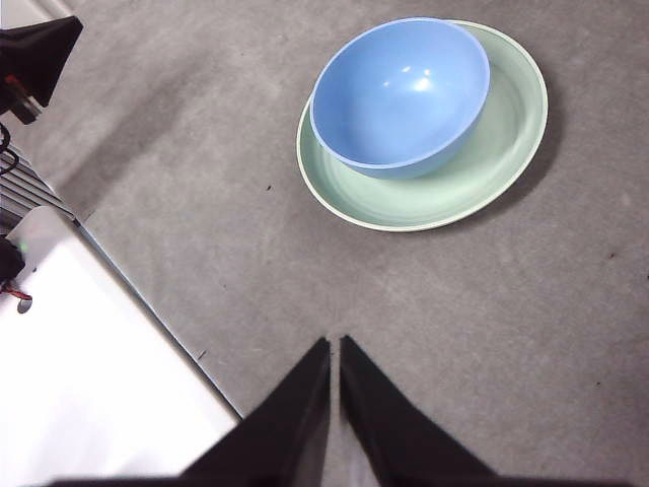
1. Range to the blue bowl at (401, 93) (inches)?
15.7 inches.
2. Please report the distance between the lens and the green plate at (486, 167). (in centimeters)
35.3 centimeters.
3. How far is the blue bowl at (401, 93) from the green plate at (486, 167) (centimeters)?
10.3 centimeters.
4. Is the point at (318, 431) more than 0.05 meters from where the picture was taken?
Yes.
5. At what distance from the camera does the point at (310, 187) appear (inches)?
15.1 inches.
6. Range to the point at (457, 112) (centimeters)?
36.8 centimeters.
